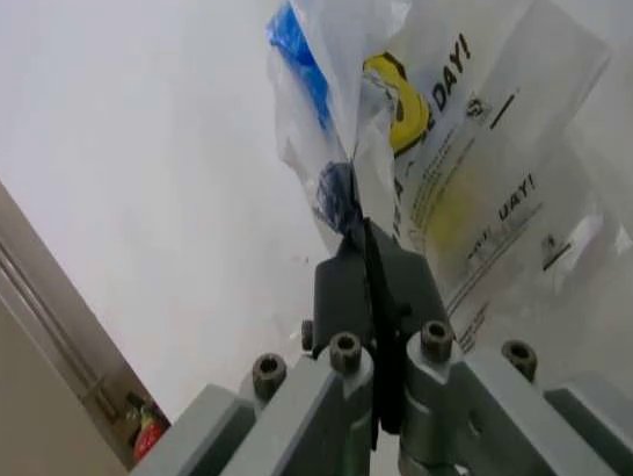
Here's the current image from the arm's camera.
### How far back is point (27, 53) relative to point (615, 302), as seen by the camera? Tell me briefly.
Roughly 22.6 centimetres farther from the camera.

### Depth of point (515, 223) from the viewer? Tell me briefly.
Around 48.6 centimetres.

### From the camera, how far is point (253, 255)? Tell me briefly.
66.7 centimetres, roughly.

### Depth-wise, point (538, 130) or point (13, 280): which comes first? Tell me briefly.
Point (538, 130) is the nearer one.

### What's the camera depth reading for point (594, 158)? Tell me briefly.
I'd say 43.9 centimetres.

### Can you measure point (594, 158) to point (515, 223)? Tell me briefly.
My estimate is 10.2 centimetres.

